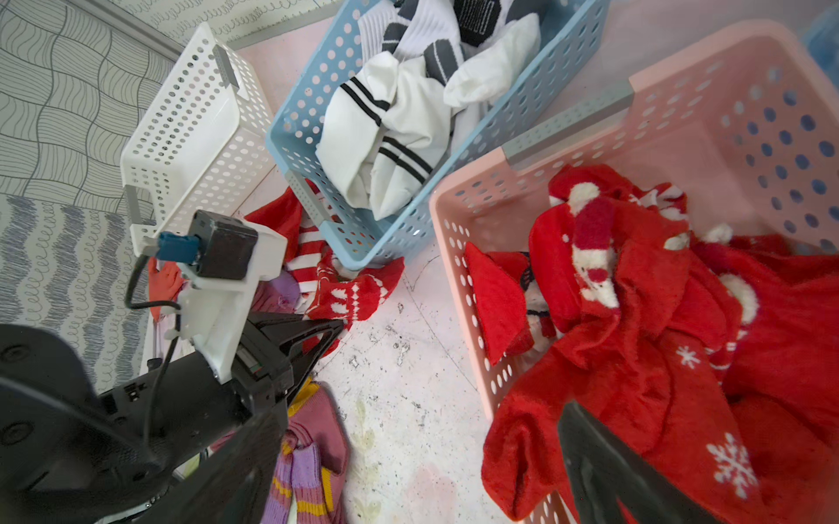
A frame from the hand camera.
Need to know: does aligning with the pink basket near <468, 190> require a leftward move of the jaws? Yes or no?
no
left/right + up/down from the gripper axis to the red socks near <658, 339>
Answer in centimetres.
right by 14.8cm, down by 3.6cm
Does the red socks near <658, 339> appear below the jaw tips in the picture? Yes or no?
no
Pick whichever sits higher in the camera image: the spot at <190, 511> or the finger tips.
the finger tips
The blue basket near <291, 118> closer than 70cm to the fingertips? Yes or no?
yes
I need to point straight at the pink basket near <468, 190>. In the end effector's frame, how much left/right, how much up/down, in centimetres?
right by 4.0cm, up by 2.7cm
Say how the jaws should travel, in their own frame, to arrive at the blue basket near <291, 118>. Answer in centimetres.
left by 14.4cm, up by 7.0cm, forward by 29.9cm
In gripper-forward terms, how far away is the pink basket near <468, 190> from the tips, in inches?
6.6in
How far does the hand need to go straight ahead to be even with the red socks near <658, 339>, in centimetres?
7.8cm
